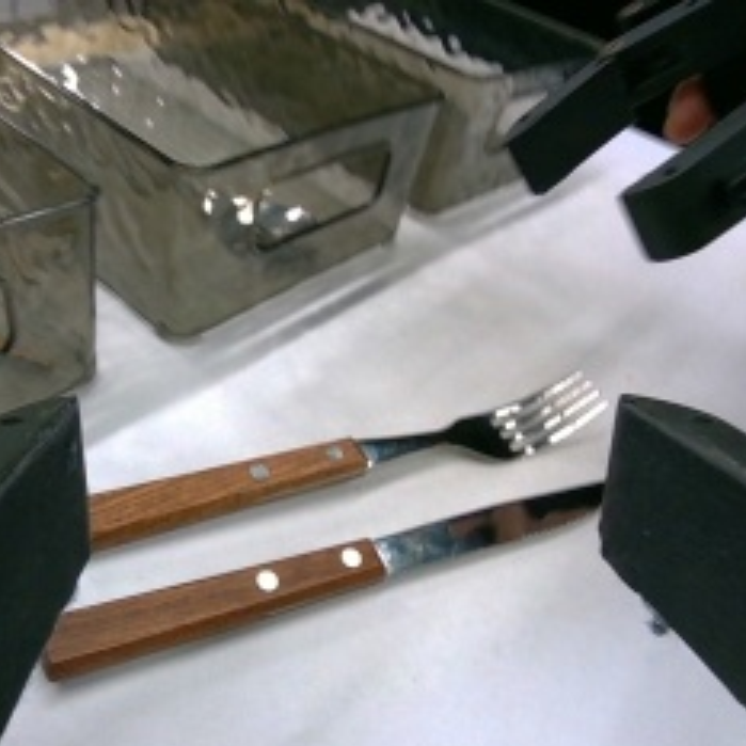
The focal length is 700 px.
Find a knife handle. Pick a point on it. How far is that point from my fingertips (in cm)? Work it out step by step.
Where the fingertips would meet: pixel (350, 430), depth ≈ 11.4 cm
Knife handle: pixel (139, 625), depth ≈ 18.2 cm
Forward = object depth - fingertip depth = 18.2 - 11.4 = 6.8 cm
Right of the fingertips ≈ -5.0 cm
Down from the fingertips ≈ 5.6 cm
Distance = √(forward² + right² + down²) = √(6.8² + (-5.0)² + 5.6²) = 10.1 cm
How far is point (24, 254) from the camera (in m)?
0.20
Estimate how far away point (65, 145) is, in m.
0.26
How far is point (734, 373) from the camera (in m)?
0.33
